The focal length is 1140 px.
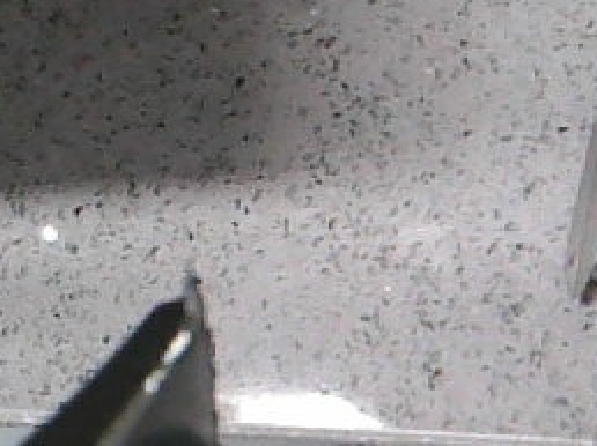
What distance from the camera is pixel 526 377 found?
0.832ft

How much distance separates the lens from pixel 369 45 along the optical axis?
301 mm

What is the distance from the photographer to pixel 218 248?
29.4 centimetres

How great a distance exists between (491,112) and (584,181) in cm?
3.3

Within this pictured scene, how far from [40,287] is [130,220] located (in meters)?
0.029

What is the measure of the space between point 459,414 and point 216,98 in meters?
0.111

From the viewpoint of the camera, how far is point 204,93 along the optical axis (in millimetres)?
314

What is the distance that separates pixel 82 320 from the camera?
11.82 inches

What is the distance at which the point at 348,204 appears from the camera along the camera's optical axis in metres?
0.286

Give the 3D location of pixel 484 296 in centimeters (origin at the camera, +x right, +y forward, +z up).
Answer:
(4.3, 26.4, -1.7)

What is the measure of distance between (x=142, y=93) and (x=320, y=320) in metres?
0.089

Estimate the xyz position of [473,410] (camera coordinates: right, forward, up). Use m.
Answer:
(0.038, 0.255, -0.041)

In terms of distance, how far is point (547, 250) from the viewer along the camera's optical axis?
0.860ft

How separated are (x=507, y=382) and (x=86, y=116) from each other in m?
0.143

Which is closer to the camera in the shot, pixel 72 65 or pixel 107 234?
pixel 107 234

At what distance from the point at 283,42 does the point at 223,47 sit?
0.71 inches

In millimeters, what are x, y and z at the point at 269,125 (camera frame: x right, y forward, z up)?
(-8, 303, 26)

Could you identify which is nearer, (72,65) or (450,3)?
(450,3)

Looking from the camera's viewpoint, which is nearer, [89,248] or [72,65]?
[89,248]

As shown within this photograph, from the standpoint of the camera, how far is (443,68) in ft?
0.953

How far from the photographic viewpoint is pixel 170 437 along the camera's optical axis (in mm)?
91
